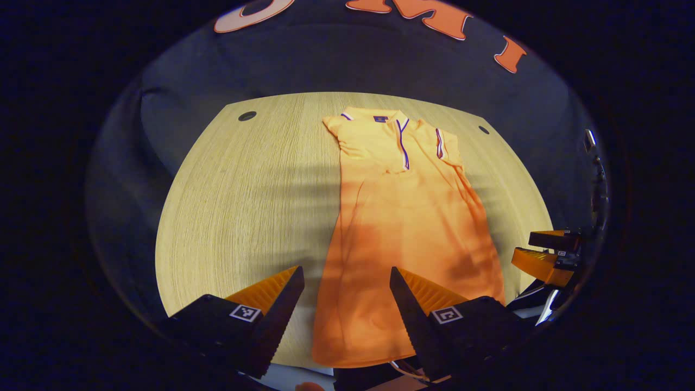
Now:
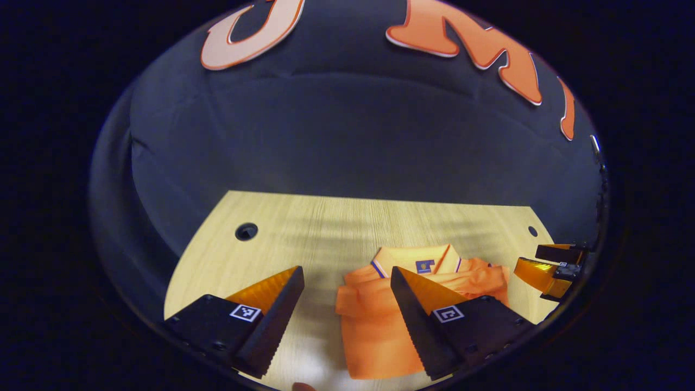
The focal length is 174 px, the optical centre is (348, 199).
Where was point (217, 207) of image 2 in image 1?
[217, 117]
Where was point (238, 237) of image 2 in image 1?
[240, 119]
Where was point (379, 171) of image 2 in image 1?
[340, 69]
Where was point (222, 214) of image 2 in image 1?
[221, 119]
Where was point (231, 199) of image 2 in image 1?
[229, 108]
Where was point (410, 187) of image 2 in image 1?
[364, 79]
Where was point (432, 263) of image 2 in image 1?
[386, 118]
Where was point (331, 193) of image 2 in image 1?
[307, 87]
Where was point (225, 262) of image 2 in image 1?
[232, 135]
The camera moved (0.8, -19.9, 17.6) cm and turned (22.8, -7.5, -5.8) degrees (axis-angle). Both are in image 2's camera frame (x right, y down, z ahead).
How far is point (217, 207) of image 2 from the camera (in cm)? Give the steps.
Same point in image 1: (217, 117)
Lens distortion: too large to triangulate
Depth by eye ≈ 37.7 cm
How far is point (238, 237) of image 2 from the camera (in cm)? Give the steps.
Same point in image 1: (240, 119)
Lens distortion: too large to triangulate
Depth by eye ≈ 31.4 cm
